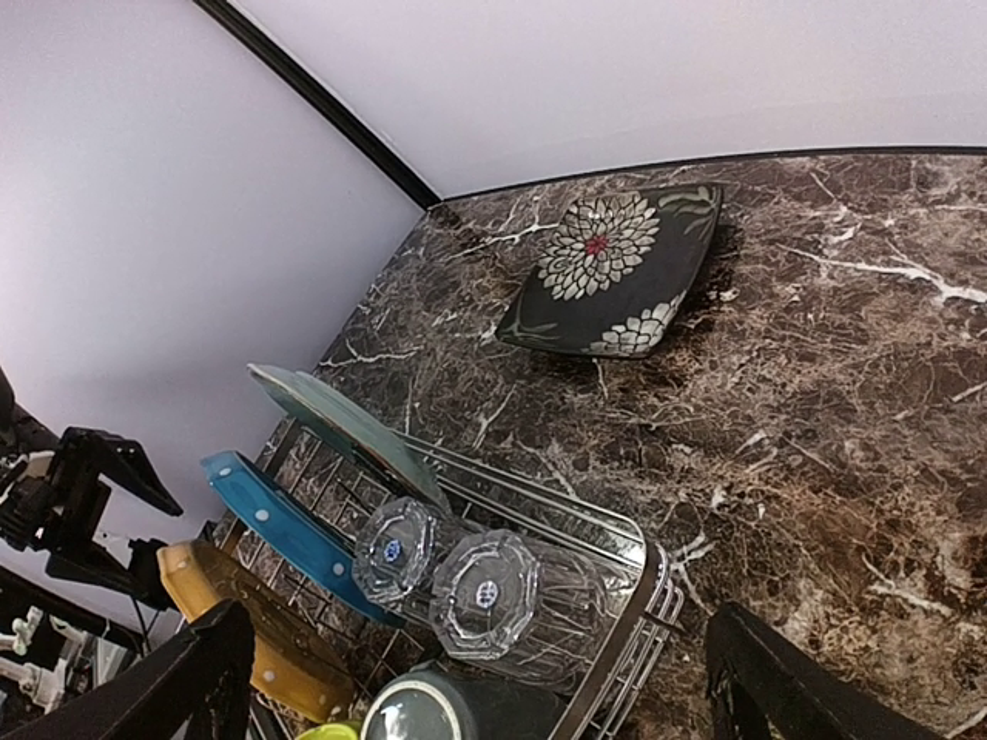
1. Shift needed to aim at the yellow plate seen at (x=299, y=671), excluding any forward motion? No need to be exact.
left 5 inches, then down 8 inches
2. how far is the floral plate seen at (x=608, y=284) away from the gripper tips
No need to be exact.
16 inches
3. From where this photo was taken, how far away is the yellow plate seen at (x=299, y=671)? No need to be exact.
11 inches
